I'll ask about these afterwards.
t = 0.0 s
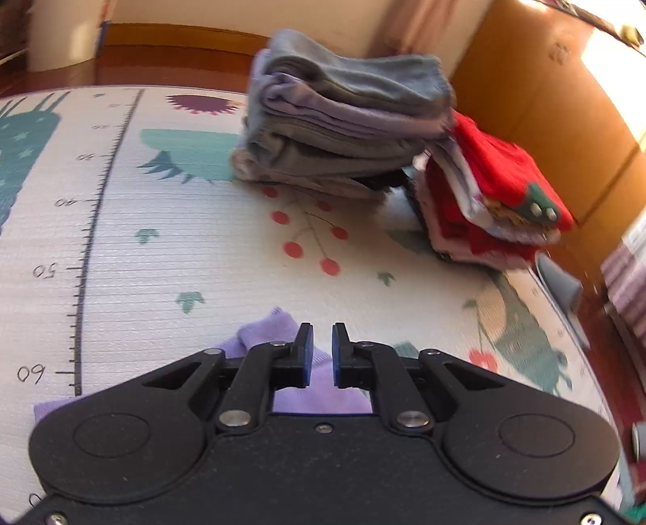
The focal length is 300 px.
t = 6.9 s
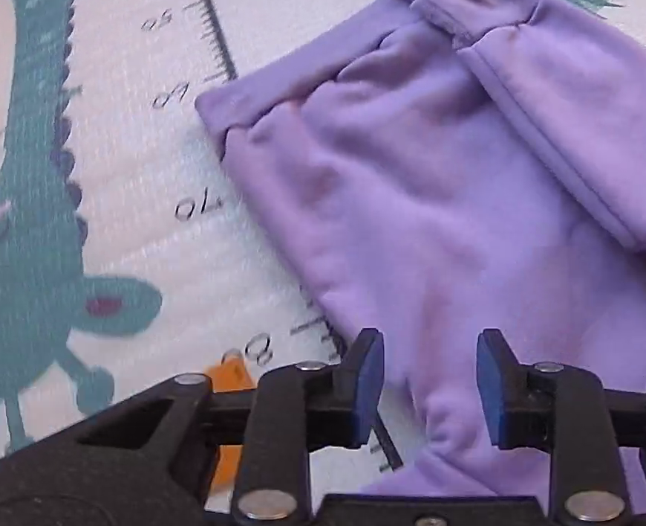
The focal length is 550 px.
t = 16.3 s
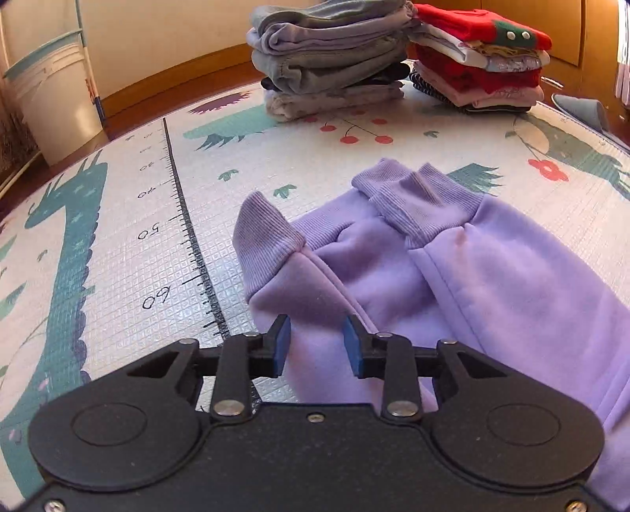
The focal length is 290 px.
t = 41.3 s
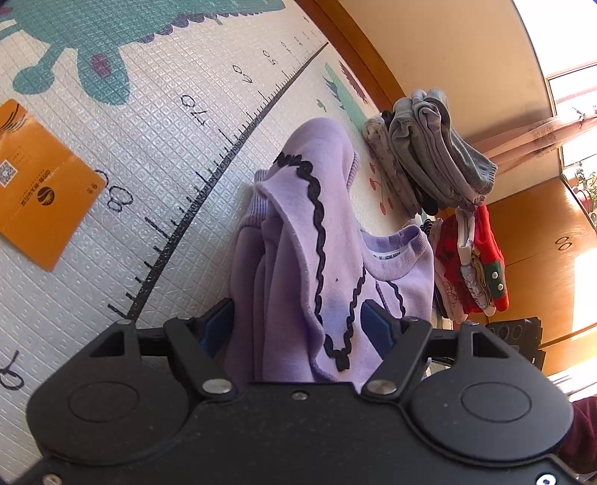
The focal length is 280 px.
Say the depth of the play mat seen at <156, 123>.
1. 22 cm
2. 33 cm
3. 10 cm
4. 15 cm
4
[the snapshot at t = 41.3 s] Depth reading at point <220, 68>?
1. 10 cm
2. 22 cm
2
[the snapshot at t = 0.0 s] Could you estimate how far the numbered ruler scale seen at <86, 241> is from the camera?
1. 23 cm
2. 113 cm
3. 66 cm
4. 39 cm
1
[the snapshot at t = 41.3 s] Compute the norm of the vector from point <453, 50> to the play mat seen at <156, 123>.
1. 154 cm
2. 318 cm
1
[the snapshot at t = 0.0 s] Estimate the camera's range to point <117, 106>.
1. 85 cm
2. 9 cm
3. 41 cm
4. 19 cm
3
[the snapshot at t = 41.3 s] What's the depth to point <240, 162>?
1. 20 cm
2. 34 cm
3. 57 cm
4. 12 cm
1
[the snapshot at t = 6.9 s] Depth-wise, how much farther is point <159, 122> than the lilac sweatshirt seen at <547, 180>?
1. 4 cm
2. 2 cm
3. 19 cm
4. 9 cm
4
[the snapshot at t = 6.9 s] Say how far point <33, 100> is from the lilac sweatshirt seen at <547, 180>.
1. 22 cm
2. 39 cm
2
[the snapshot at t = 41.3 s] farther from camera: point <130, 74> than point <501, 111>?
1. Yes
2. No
2
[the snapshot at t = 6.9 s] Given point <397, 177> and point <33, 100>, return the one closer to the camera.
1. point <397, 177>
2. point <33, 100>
1
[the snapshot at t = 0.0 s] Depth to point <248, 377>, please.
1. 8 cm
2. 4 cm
1
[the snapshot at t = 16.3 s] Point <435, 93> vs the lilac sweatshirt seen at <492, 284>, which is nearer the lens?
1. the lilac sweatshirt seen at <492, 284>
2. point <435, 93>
1
